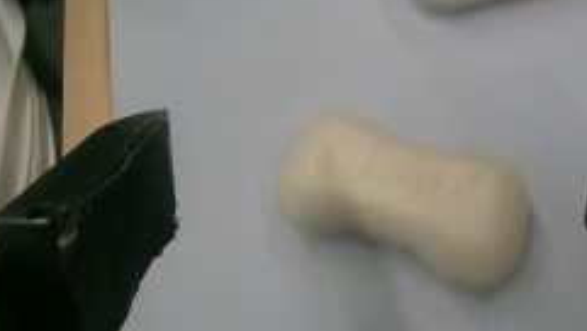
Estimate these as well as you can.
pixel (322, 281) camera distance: 8.2 inches.
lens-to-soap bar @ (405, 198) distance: 7.3 inches.
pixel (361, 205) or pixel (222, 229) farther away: Pixel (222, 229).
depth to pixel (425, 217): 7.2 inches.
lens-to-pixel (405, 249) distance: 8.3 inches.
